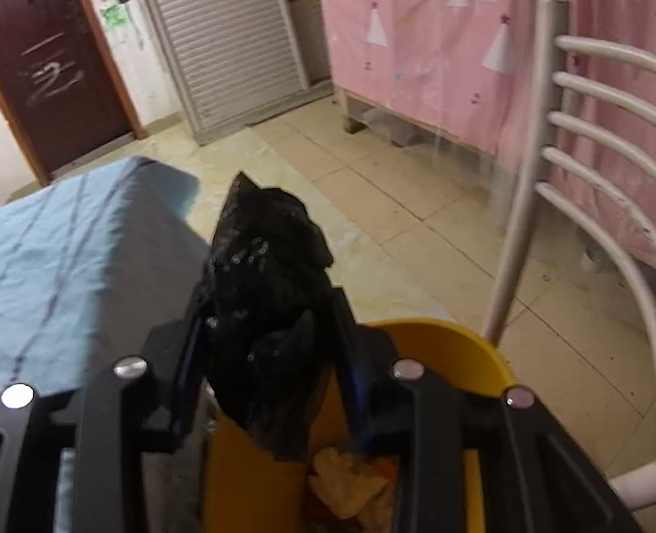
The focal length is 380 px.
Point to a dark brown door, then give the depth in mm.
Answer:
(39,45), 1672 mm

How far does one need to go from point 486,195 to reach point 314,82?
141.9 centimetres

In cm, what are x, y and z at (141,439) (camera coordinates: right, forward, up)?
(-3.6, 6.6, -3.7)

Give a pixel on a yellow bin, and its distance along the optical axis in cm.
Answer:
[256, 518], 27.4 cm

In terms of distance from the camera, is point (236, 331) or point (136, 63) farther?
point (136, 63)

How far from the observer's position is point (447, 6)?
3.202 ft

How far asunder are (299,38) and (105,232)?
218.9cm

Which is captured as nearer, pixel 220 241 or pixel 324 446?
pixel 220 241

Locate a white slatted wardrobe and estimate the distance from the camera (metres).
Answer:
(213, 2), 1.596 metres

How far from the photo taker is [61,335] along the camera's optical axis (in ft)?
0.610

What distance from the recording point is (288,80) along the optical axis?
6.883 feet

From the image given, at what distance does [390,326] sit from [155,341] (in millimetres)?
229

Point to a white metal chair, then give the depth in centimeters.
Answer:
[530,204], 35.0 centimeters

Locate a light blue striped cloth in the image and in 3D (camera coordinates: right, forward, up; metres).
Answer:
(14, 313), at (-0.215, 0.201, -0.043)

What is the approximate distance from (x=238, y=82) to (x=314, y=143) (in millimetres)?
620

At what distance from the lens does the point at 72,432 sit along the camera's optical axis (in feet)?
0.204

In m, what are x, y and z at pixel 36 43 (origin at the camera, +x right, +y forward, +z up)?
(-1.908, 1.650, 1.431)

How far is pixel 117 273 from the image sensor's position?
0.236 meters

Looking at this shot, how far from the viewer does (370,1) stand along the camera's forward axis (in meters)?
1.203

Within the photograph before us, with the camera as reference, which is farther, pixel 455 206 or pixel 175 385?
pixel 455 206

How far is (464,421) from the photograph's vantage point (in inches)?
2.87

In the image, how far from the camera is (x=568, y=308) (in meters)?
0.964
